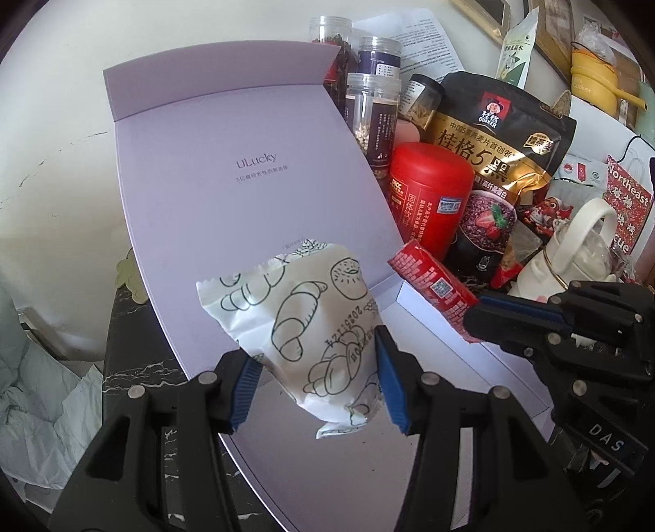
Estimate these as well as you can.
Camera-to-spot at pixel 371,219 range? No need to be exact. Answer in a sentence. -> From the viewpoint of this photo, the spot at pixel 371,219 is 227 millimeters away.
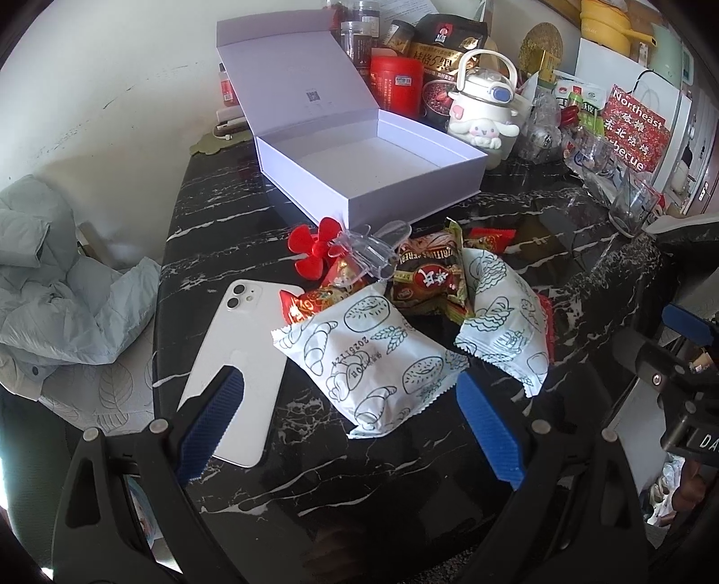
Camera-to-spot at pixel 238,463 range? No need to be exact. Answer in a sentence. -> From the viewpoint of this photo, the spot at pixel 238,463 is 137 millimeters away.
